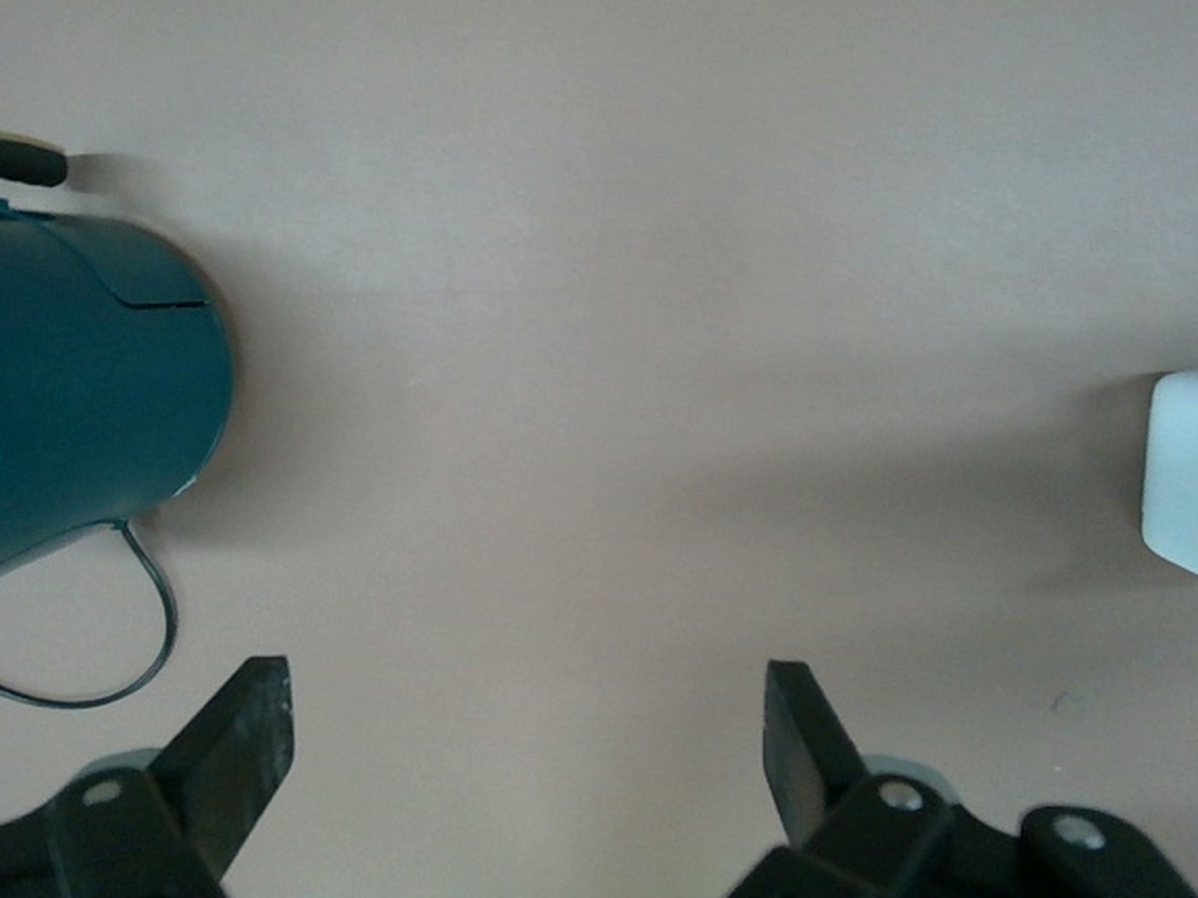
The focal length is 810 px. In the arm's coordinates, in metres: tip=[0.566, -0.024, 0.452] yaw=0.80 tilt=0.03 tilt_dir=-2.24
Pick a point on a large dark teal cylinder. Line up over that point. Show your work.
Large dark teal cylinder: pixel (53, 400)
Spot straight below the gripper: (584, 433)
Offset right in the picture ≈ -0.270 m
Offset up in the picture ≈ 0.050 m
Picture right, in the arm's axes = (cos(yaw), sin(yaw)) = (cos(0.80), sin(0.80)) = (0.697, 0.717)
Picture up, in the arm's axes = (-sin(yaw), cos(yaw)) = (-0.717, 0.697)
Move = offset right × picture right + offset up × picture up = -0.270 × (0.697, 0.717) + 0.050 × (-0.717, 0.697) = (-0.224, -0.159) m
Goal = tip + move = (0.566, -0.024) + (-0.224, -0.159) = (0.342, -0.183) m
Distance to move = √((-0.224)² + (-0.159)²) = 0.275 m
Lined up before moving (within 0.02 m)? 0.275 ≥ 0.02, so no
